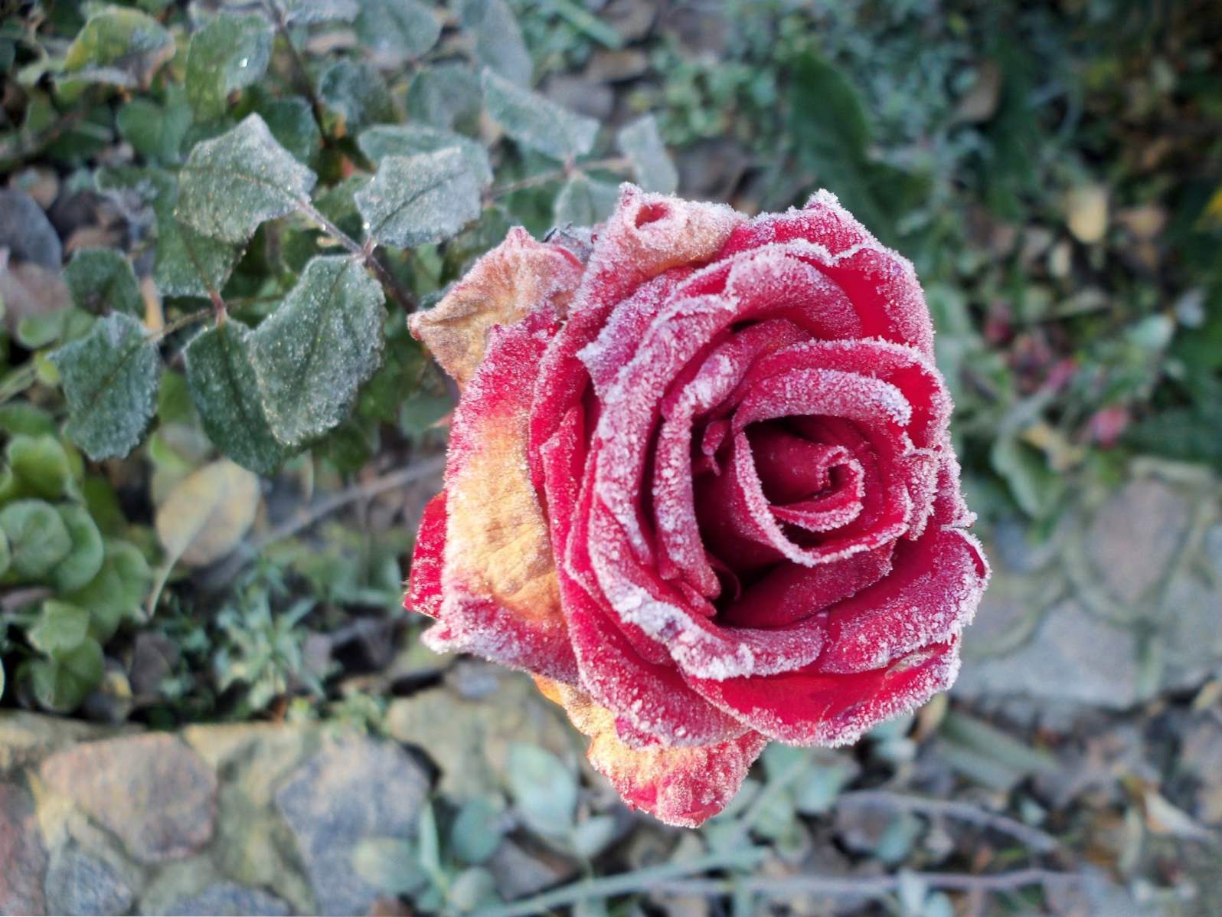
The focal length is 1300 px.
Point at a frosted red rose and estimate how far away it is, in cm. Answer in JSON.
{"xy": [700, 488], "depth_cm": 20.2}
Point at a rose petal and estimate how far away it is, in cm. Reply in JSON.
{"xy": [498, 519], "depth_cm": 20.5}
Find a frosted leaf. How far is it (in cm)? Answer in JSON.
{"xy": [319, 348], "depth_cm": 24.4}
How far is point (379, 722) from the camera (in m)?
0.362
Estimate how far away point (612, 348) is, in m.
0.193
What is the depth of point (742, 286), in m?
0.191
